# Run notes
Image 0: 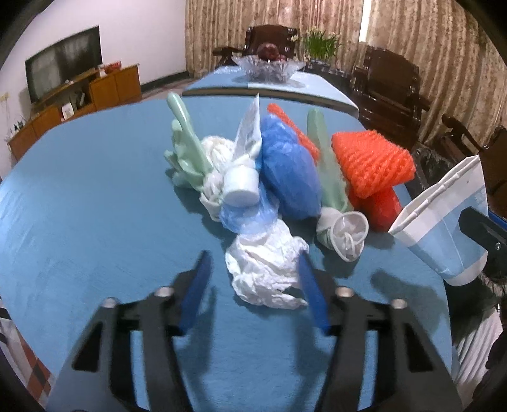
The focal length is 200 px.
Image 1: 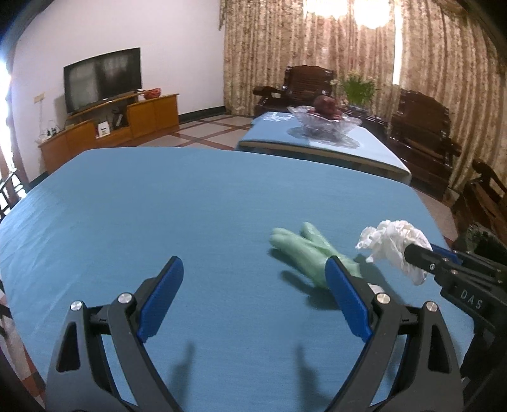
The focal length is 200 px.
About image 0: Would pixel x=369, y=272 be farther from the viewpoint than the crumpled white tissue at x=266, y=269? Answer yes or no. Yes
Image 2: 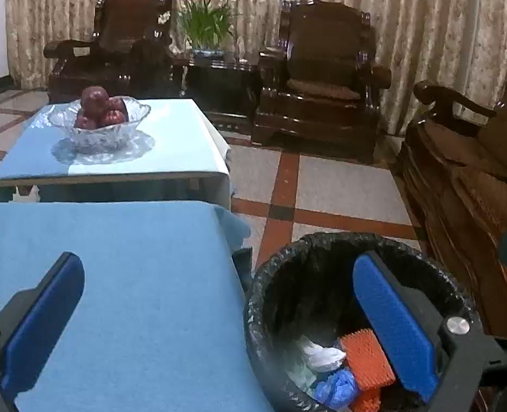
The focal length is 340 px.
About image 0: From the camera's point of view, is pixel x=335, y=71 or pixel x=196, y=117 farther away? Pixel x=335, y=71
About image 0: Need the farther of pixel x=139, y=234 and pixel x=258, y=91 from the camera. Pixel x=258, y=91
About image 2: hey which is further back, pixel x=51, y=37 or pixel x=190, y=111 Pixel x=51, y=37
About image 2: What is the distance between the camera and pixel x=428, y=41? 225 cm
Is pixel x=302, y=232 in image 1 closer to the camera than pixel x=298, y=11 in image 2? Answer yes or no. Yes
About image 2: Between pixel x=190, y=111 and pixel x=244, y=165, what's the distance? 83 cm
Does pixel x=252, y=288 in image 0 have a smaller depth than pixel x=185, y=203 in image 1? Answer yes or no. Yes
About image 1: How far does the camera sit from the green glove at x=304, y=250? 20 cm
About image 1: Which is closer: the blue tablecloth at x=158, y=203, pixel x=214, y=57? The blue tablecloth at x=158, y=203
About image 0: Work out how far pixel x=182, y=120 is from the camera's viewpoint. 17 cm
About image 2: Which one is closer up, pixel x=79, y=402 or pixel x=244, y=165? Pixel x=79, y=402
